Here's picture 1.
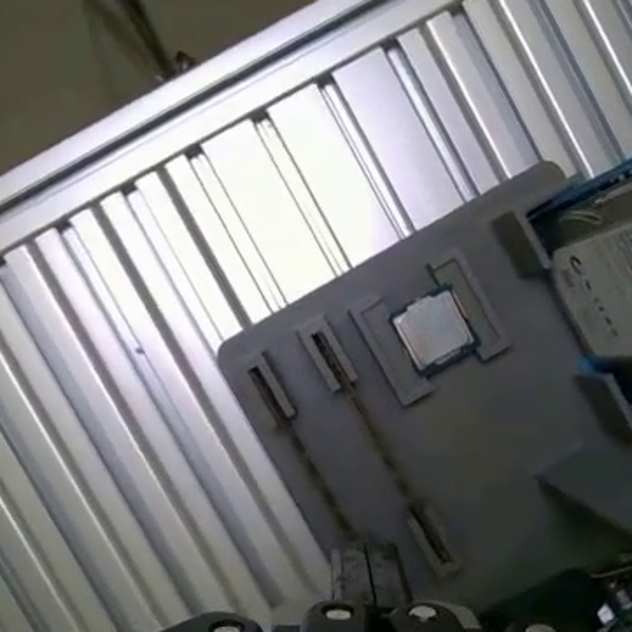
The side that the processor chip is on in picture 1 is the right.
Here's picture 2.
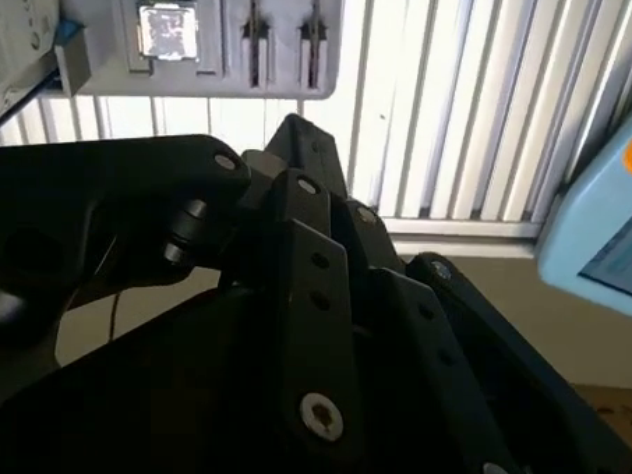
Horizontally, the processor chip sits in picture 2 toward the left.
